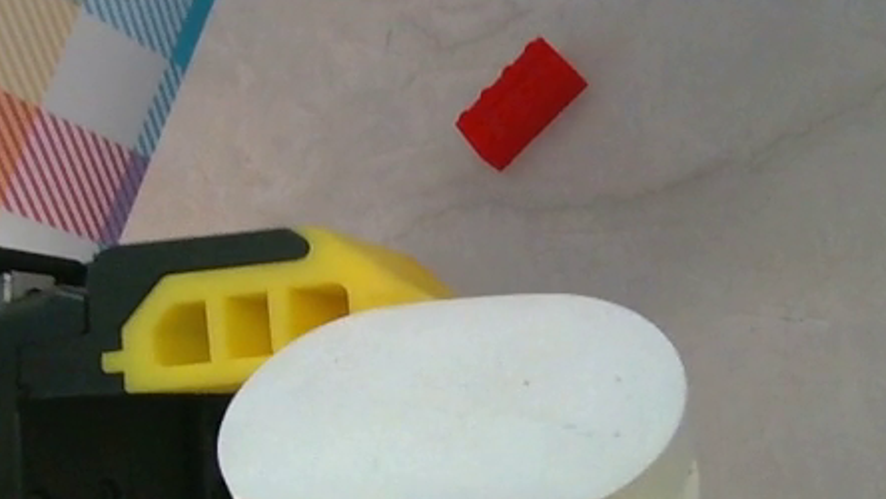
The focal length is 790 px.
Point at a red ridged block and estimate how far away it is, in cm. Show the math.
Pixel: (539, 84)
Endpoints: (473, 148), (564, 58)
Size in pixels = sqrt((564 - 473)^2 + (148 - 58)^2) = 128 px
True size ≈ 6.3 cm
Distance = focal length * true size / size in pixels = 790 * 6.3 / 128 = 38.9 cm
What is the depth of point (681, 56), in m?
0.372
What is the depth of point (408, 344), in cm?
10.6
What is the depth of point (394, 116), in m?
0.481
